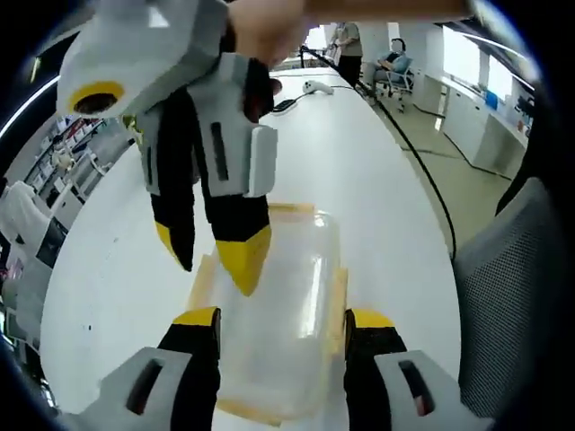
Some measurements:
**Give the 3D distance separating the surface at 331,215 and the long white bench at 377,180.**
Approximately 0.111 meters.

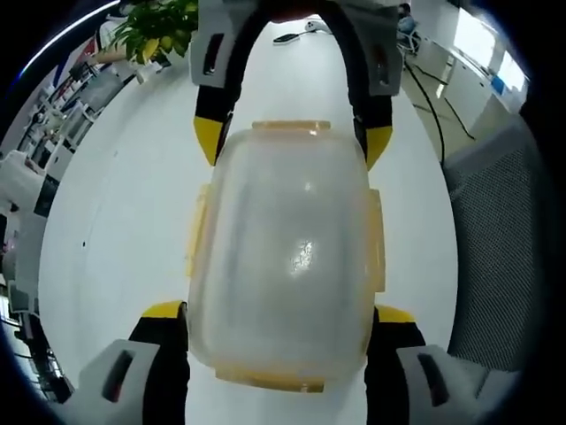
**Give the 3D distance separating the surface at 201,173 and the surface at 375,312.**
Approximately 0.232 meters.

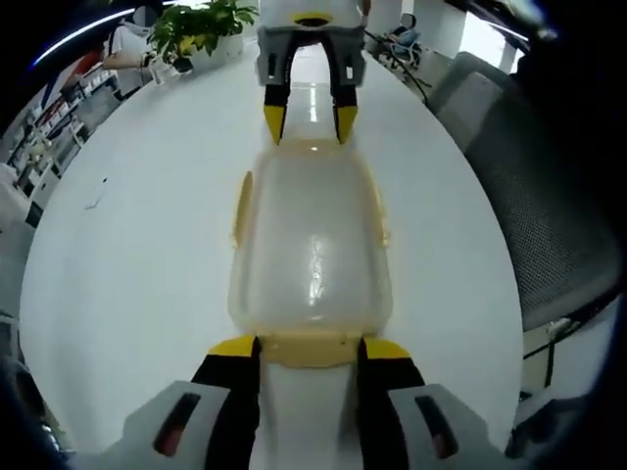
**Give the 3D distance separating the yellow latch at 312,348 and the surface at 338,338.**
Approximately 0.017 meters.

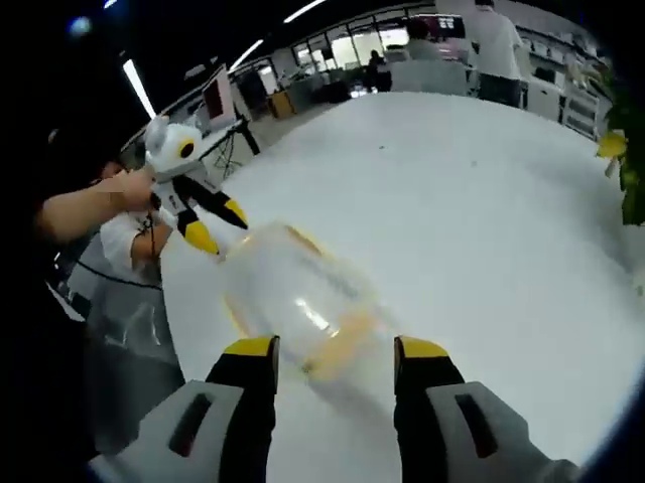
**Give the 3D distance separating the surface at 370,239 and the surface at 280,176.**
Approximately 0.340 meters.

